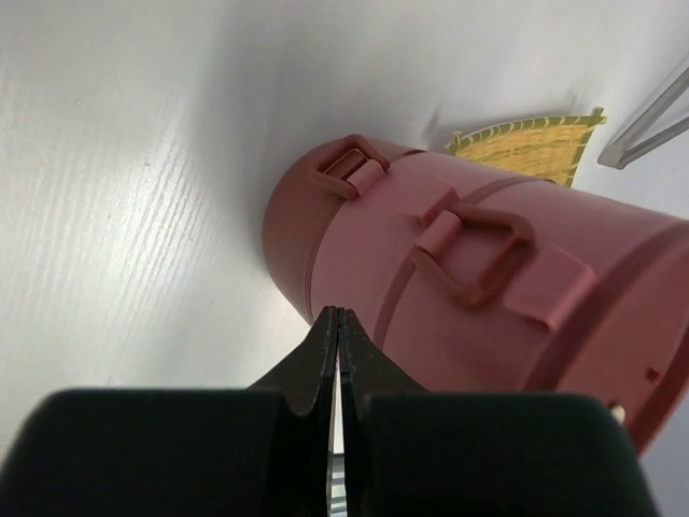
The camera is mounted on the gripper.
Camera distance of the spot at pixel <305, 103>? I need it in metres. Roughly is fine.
I'd say 0.29 metres.
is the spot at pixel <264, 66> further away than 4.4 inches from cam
Yes
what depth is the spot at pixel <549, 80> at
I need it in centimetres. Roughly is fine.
Approximately 41 centimetres.
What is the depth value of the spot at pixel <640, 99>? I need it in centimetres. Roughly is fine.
Estimated at 51 centimetres.
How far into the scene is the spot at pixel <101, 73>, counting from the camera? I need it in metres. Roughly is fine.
Approximately 0.23 metres.
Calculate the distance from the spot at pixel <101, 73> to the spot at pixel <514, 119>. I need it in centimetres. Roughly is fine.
Looks like 35 centimetres.
